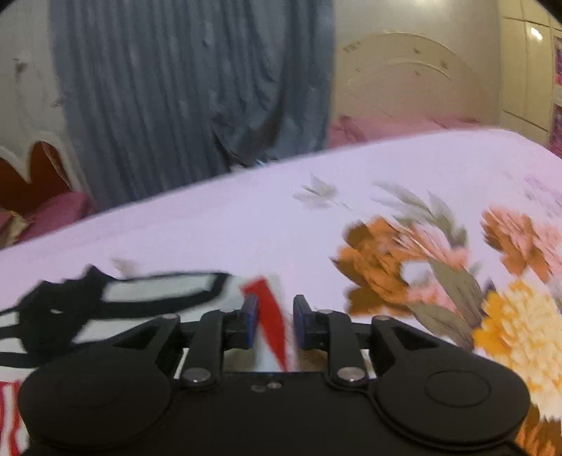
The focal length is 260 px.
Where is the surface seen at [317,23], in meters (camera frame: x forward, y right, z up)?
(0.922, 0.194, 1.021)

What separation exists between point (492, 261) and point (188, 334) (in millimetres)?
250

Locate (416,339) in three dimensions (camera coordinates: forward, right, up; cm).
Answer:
(7.3, 4.6, -3.3)

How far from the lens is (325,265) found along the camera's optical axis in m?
0.215

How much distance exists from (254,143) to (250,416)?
49.84 inches

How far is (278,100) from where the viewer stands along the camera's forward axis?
3.527 feet

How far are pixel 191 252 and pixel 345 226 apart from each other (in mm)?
152

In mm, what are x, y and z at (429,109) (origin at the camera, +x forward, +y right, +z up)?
(1397, 1033, 878)

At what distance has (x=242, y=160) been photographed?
4.173ft

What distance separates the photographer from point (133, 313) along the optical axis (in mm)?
187

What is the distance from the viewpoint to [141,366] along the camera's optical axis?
0.182 feet

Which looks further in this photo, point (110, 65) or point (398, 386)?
point (110, 65)

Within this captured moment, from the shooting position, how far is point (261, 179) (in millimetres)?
346

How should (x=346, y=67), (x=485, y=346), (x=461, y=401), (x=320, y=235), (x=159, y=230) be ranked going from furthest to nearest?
(x=346, y=67)
(x=159, y=230)
(x=320, y=235)
(x=485, y=346)
(x=461, y=401)

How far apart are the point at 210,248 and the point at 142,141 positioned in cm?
121.0

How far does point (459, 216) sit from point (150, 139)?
1.341 meters

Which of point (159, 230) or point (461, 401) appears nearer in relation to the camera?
point (461, 401)

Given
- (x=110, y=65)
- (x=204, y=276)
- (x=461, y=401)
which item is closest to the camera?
(x=461, y=401)

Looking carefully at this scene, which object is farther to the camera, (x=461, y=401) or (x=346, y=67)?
(x=346, y=67)

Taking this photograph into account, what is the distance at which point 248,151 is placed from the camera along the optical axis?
4.066 ft

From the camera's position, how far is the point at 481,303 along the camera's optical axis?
155 millimetres

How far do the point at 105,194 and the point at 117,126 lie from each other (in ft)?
1.313

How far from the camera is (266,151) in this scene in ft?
4.081
